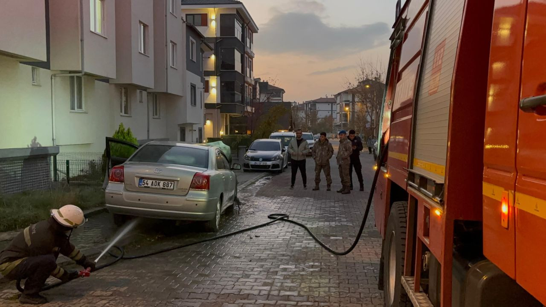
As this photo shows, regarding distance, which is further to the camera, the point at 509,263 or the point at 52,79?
the point at 52,79

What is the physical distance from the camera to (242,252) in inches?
269

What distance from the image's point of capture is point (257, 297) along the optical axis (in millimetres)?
4855

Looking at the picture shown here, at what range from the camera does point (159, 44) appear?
24.0m

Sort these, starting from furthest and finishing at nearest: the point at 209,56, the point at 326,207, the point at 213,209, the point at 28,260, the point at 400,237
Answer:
the point at 209,56 → the point at 326,207 → the point at 213,209 → the point at 28,260 → the point at 400,237

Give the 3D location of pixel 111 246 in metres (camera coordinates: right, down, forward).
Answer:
(-2.31, 1.34, 6.76)

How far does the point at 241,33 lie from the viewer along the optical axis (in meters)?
49.6

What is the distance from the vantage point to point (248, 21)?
2018 inches

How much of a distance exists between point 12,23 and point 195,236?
766cm

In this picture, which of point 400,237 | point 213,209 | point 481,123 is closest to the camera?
point 481,123

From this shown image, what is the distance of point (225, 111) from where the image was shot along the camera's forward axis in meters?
47.2

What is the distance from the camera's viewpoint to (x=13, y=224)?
7605 millimetres

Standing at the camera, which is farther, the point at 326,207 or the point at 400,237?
the point at 326,207

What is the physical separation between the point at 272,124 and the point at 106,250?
31650mm

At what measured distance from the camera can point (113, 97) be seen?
63.2 ft

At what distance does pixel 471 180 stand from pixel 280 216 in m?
7.34

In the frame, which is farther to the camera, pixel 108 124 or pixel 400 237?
pixel 108 124

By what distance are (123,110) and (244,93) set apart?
102 feet

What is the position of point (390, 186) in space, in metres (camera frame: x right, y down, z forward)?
(1.11, 0.31, 4.45)

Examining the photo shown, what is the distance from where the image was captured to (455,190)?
2359 millimetres

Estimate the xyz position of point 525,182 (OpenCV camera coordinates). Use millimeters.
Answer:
(922, 107, 1715)

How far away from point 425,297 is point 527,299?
3.40 ft

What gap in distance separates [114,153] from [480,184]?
943 cm
